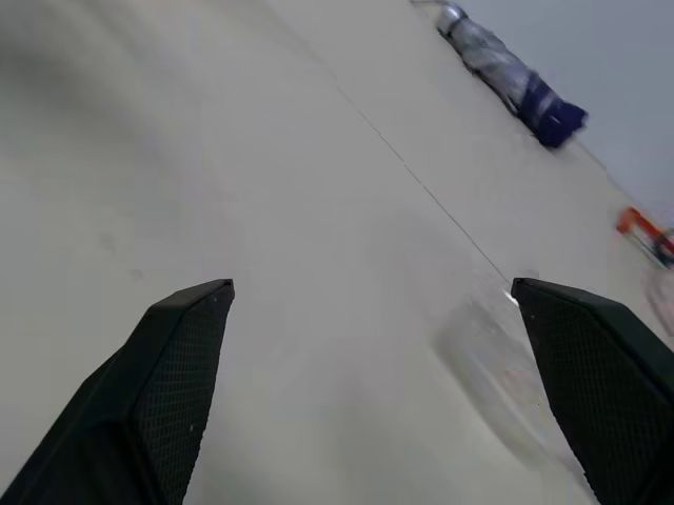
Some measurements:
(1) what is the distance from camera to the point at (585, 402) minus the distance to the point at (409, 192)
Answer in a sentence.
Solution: My estimate is -230 millimeters.
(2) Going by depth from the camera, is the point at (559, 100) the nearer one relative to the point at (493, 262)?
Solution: No
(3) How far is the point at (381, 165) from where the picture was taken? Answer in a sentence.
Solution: The depth is 304 millimeters.
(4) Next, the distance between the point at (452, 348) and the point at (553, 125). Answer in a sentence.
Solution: They're about 373 millimeters apart.
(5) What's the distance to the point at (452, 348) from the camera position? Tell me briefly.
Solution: Depth: 235 millimeters.
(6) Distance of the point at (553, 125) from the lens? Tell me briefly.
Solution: 482 millimeters or so.
